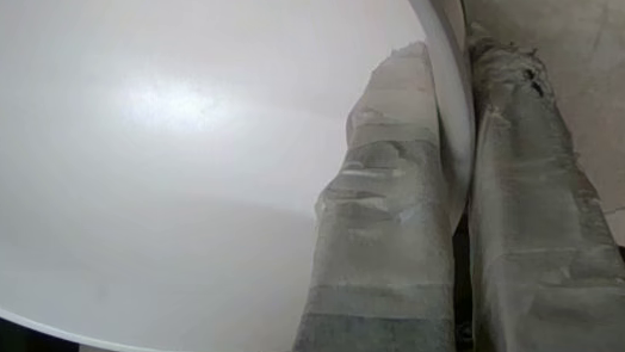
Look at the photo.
From the camera, how far is the spot at <595, 53>?
A) 297 millimeters
B) 670 millimeters
C) 446 millimeters
D) 198 millimeters
B)
330 millimeters — is the spot at <555, 59> closer than that to the camera?
A) Yes
B) No
B)
Work out how far the spot at <552, 37> is from the camera's viewpoint.
A) 385 millimeters
B) 674 millimeters
B)
Compute the depth of the spot at <563, 28> in camera coordinates.
A) 981 millimeters
B) 668 millimeters
B)
